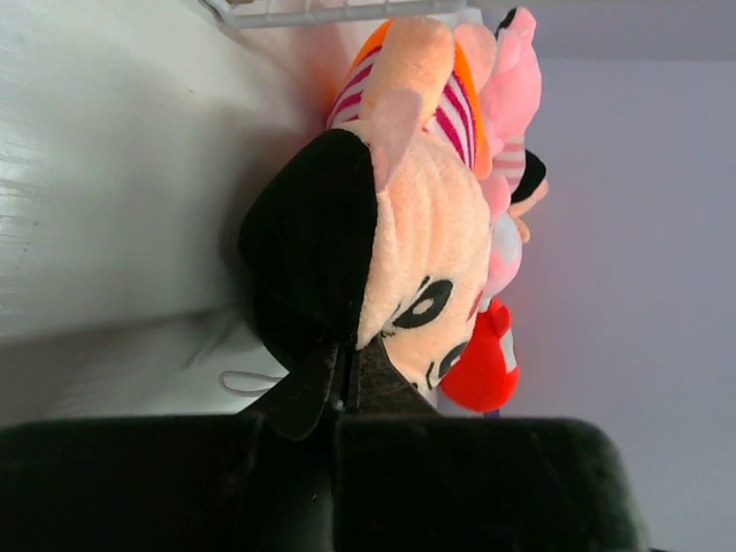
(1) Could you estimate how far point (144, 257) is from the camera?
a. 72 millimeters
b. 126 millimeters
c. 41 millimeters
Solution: b. 126 millimeters
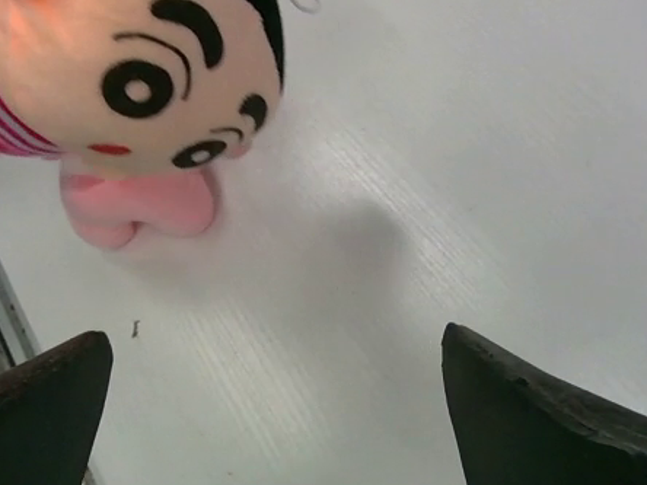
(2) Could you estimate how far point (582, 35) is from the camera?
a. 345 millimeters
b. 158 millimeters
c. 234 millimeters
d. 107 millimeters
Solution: a. 345 millimeters
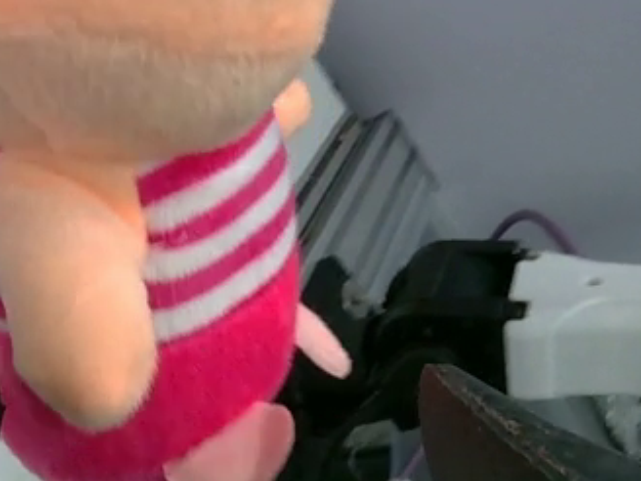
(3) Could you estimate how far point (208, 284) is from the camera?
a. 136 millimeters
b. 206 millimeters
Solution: a. 136 millimeters
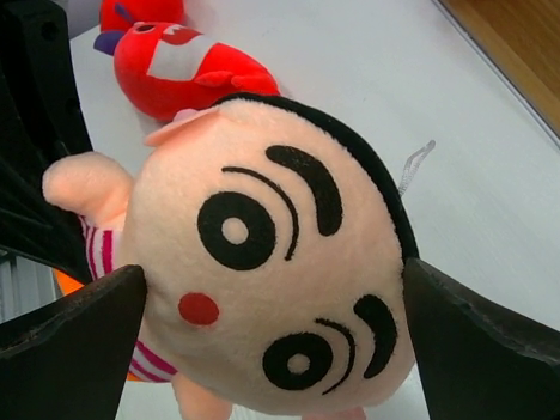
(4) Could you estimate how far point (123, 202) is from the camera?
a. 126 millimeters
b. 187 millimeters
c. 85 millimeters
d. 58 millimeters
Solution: b. 187 millimeters
